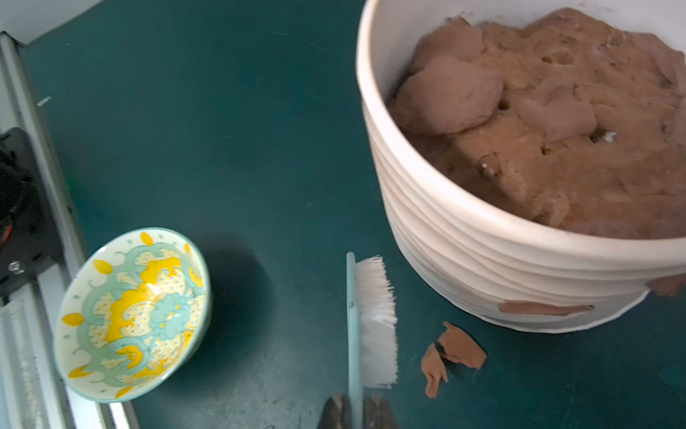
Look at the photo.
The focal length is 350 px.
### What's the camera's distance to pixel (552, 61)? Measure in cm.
23.0 cm

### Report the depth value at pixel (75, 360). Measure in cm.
25.7 cm

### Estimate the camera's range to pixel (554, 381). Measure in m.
0.253 m

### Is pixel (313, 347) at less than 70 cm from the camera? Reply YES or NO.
YES

